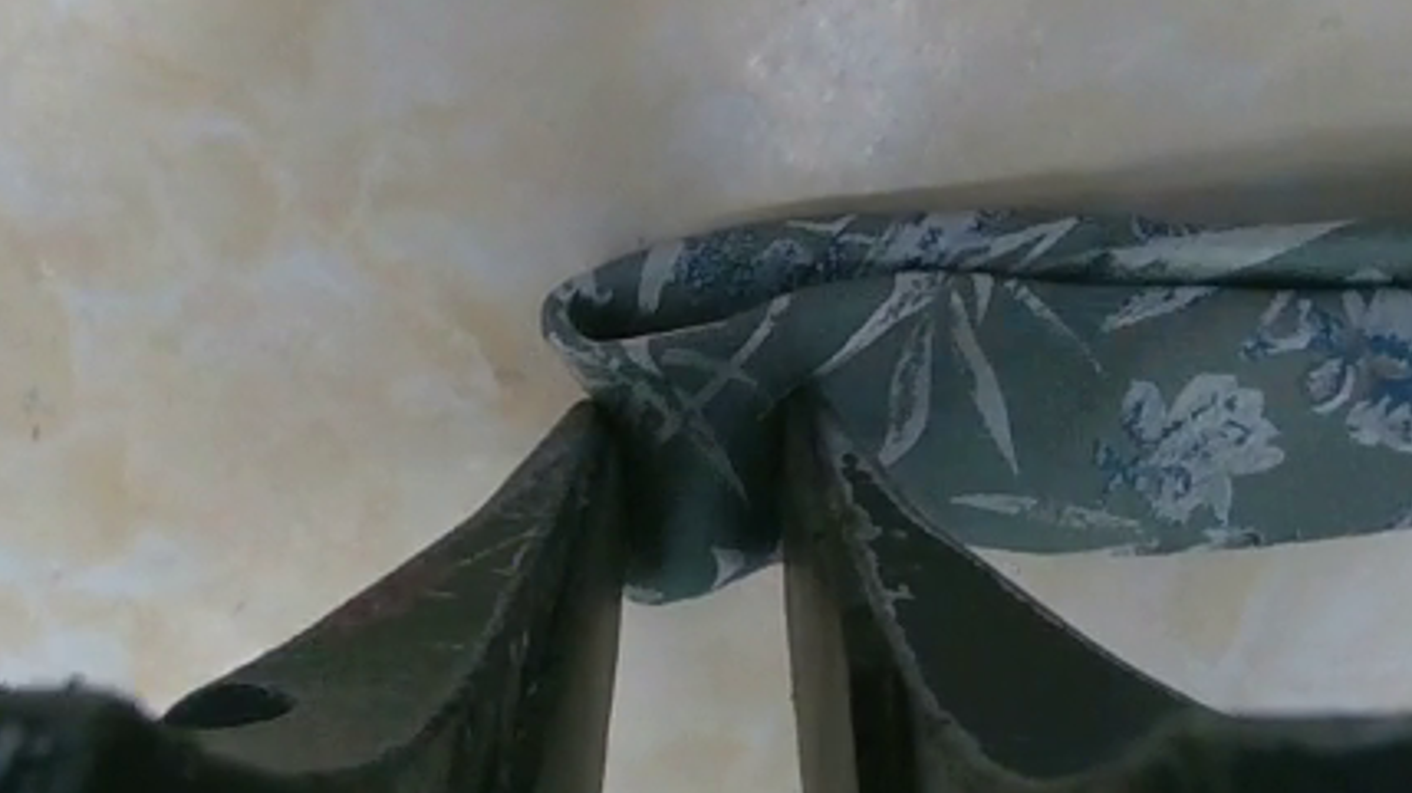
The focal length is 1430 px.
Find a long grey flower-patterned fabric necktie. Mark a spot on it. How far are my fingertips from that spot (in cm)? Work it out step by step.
Where the fingertips would meet: pixel (703, 430), depth ≈ 14.9 cm
Long grey flower-patterned fabric necktie: pixel (1153, 386), depth ≈ 14.7 cm
Forward = object depth − fingertip depth = 14.7 − 14.9 = -0.2 cm
Right of the fingertips ≈ 4.7 cm
Down from the fingertips ≈ -0.5 cm
Straight-line distance = √(forward² + right² + down²) = √((-0.2)² + 4.7² + (-0.5)²) = 4.7 cm
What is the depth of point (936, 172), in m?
0.147
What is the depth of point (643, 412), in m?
0.141
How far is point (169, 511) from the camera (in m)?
0.149
